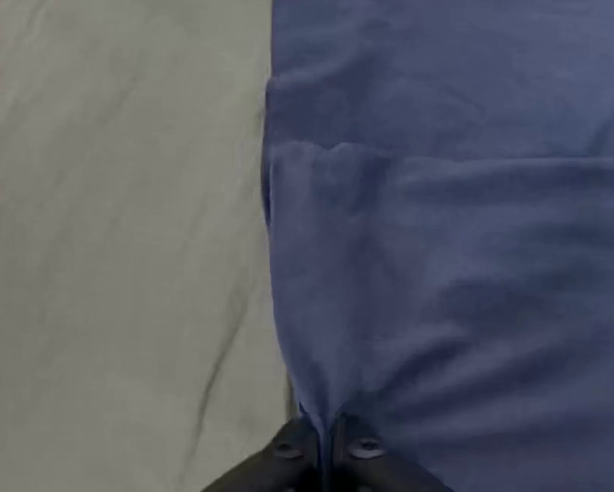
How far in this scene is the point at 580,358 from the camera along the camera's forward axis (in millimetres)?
155

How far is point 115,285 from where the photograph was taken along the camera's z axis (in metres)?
0.173

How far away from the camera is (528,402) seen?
150mm

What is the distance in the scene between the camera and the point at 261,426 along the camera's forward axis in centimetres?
14.7

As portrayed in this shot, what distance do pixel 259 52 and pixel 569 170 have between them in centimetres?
17.3

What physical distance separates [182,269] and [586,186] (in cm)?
18.8

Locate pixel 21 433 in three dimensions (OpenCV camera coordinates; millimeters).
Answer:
(-123, 80, 149)

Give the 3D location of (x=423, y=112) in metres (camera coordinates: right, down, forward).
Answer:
(0.056, -0.065, 0.199)

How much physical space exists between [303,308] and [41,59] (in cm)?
24.7

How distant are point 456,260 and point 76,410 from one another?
6.56 inches

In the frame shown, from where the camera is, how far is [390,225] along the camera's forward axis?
177 mm

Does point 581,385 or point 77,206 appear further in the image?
point 77,206

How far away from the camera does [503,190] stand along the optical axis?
17.8 centimetres

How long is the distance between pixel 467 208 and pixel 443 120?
4.9 centimetres

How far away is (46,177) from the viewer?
199 millimetres

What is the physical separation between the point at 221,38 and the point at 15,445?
235 mm

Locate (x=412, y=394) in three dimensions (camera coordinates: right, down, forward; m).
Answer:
(0.039, 0.056, 0.152)

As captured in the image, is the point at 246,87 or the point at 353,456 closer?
the point at 353,456

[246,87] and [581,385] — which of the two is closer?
[581,385]

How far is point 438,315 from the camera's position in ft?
0.524

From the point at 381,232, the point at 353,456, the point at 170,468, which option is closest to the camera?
the point at 353,456

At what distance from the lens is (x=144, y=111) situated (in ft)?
0.692

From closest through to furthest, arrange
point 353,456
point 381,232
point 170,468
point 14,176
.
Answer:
point 353,456, point 170,468, point 381,232, point 14,176
